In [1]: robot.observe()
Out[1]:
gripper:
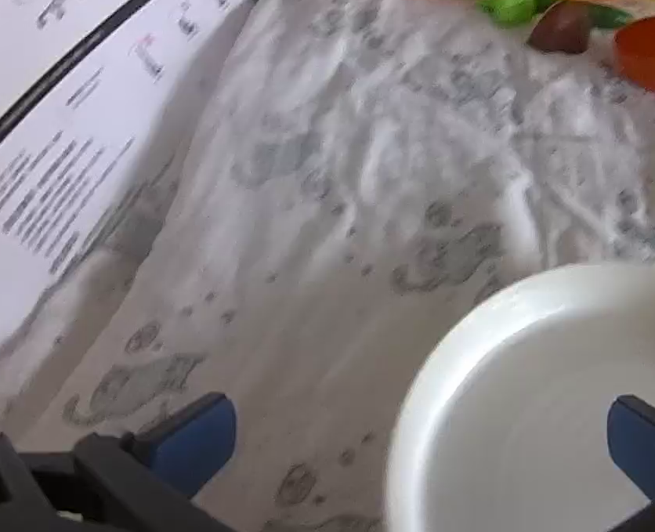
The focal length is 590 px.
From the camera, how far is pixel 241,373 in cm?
22.2 cm

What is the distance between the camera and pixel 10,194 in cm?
25.5 cm

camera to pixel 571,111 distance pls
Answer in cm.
30.1 cm

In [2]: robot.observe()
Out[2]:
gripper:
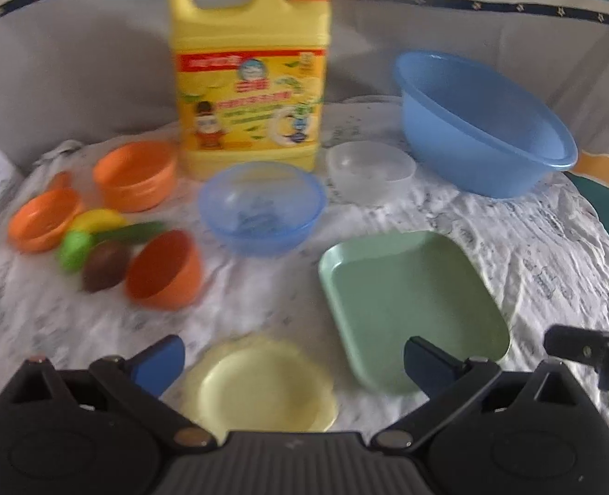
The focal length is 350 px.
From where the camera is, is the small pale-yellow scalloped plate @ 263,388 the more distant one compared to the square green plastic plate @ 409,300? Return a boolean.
false

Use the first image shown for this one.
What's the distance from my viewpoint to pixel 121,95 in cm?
31.3 cm

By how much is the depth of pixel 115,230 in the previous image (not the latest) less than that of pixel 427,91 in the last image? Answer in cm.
18.0 cm

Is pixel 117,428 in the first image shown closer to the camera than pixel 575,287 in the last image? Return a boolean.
true

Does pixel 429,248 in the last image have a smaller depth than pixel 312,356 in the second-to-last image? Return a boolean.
false

